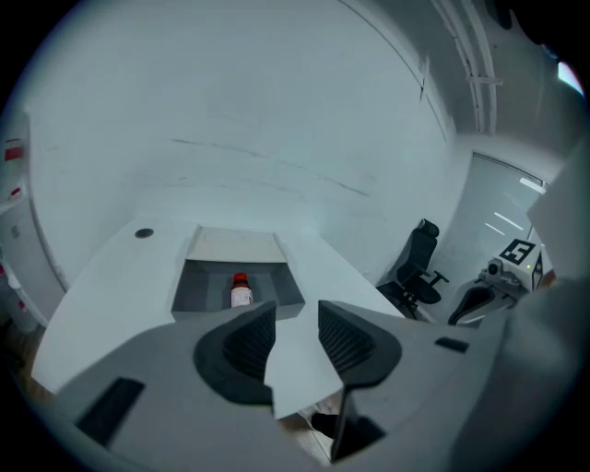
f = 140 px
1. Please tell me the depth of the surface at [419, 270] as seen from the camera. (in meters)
1.204 metres
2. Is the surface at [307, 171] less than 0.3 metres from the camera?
No
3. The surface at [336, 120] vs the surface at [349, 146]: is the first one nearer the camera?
Yes
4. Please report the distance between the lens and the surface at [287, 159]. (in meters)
0.518 metres
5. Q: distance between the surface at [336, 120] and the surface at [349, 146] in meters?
0.143 metres
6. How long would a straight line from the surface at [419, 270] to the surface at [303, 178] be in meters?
1.590 metres
